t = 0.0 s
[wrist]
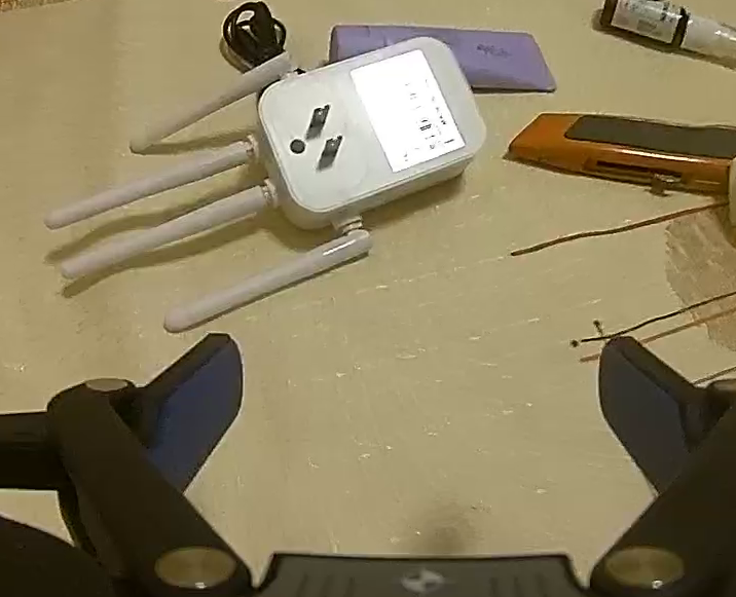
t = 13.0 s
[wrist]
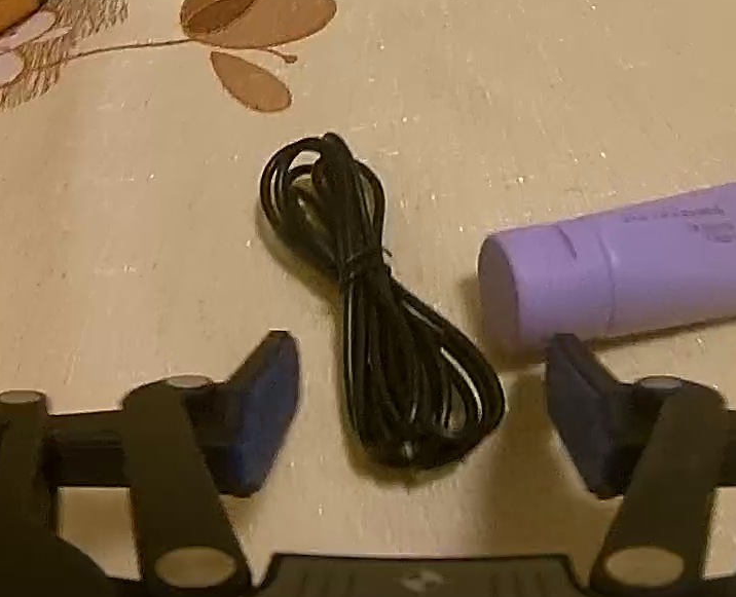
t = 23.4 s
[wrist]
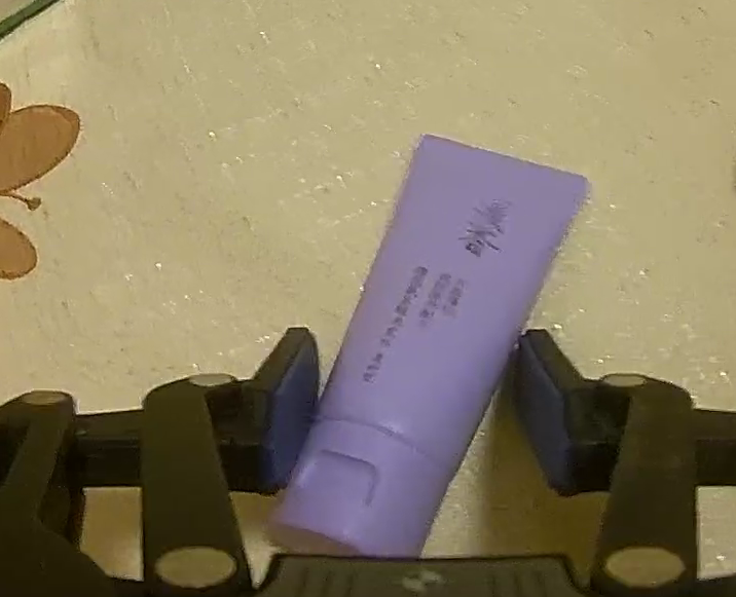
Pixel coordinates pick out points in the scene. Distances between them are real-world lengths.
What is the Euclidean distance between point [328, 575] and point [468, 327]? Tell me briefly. About 8.7 centimetres.
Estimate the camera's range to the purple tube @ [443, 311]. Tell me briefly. Somewhere near 14.9 centimetres.
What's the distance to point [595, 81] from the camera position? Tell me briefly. Roughly 20.5 centimetres.
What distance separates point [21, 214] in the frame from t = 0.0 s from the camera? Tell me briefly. Depth: 31.9 centimetres.
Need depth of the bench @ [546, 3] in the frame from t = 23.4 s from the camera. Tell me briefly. The depth is 22.2 centimetres.
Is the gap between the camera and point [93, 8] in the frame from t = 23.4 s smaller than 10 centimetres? no
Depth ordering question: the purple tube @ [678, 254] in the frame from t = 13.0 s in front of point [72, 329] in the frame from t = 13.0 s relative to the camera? yes
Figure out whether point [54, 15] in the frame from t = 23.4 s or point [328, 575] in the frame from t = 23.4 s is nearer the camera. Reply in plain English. Point [328, 575] in the frame from t = 23.4 s, by the look of it.
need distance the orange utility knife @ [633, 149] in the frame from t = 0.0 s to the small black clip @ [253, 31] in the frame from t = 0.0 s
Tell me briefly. Somewhere around 19.4 centimetres.
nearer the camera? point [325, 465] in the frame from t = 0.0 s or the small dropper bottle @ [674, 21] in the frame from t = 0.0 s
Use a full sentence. That would be point [325, 465] in the frame from t = 0.0 s.
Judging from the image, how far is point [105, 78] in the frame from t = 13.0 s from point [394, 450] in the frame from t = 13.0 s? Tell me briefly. The distance is about 16.4 centimetres.
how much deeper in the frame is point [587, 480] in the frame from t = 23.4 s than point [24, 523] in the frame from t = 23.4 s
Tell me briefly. Looks like 3.7 centimetres.
